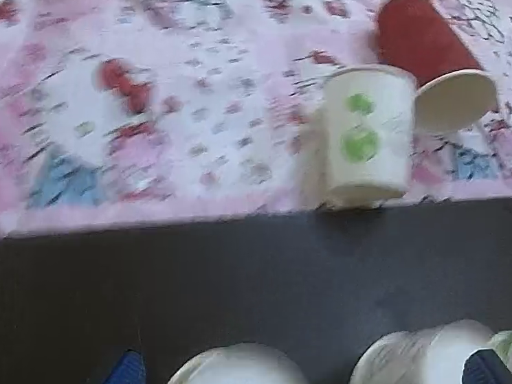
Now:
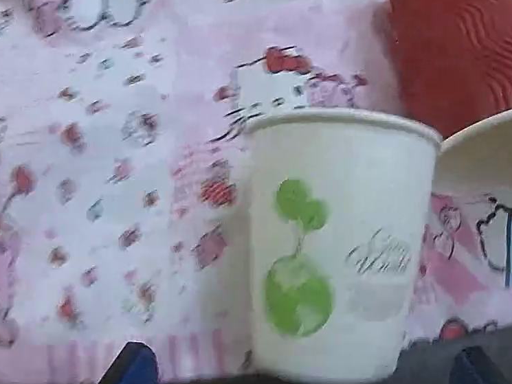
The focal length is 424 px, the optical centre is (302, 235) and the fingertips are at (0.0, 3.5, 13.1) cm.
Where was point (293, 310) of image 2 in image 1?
[360, 148]
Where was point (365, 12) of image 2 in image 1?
[363, 36]
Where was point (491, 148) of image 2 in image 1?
[439, 99]
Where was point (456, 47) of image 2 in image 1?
[419, 52]
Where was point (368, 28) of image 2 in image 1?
[366, 45]
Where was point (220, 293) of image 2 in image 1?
[304, 168]
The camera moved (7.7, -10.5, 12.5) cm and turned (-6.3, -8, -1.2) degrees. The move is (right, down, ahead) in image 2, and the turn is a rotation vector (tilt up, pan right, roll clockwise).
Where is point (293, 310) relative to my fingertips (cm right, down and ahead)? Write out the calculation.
Match in image 1: (360, 148)
Lens distortion: small
Corrected for the turn = (360, 148) rotated by (6.3, 8, 1.2) degrees = (427, 97)
Disparity in y = 97 − 310 = -213 px
Pixels from centre = 97 − 235 = -138 px
Depth = (focal length × move down − pixels from centre × move ahead) / disparity = (424 × (-10.5) − (-138) × 12.5) / (-213) = (-4452 − (-1725)) / (-213) = -2727 / (-213) = 12.8 cm
Right of the camera = (x − centre x) × depth / focal length = (293 − 302) × 12.8 / 424 = -0.3 cm
Down from the camera = (y − centre y) × depth / focal length = (310 − 235) × 12.8 / 424 = 2.3 cm
From the fingertips = (right, down, depth) − fingertips = (-0.3, 2.3, 12.8) − (0.0, 3.5, 13.1) = (-0.3, -1.2, -0.3) cm
Between the fingers? maybe
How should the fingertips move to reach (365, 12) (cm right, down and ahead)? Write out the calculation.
Match in image 1: (363, 36)
Lens distortion: large, but it mostly cancels out here
Corrected for the turn = (363, 36) rotated by (6.3, 8, 1.2) degrees = (436, -30)
Disparity in x = 436 − 365 = 71 px
Pixels from centre = 436 − 302 = 134 px
Depth = (focal length × move right − pixels from centre × move ahead) / disparity = (424 × 7.7 − 134 × 12.5) / 71 = (3264.8 − 1675) / 71 = 1589.8 / 71 = 22.4 cm
Right of the camera ≈ 3.7 cm
Down from the camera ≈ -13.3 cm
From the fingertips = (right, down, depth) − fingertips = (3.7, -13.3, 22.4) − (0.0, 3.5, 13.1) = (3.7, -16.8, 9.3) cm
Between the fingers? no
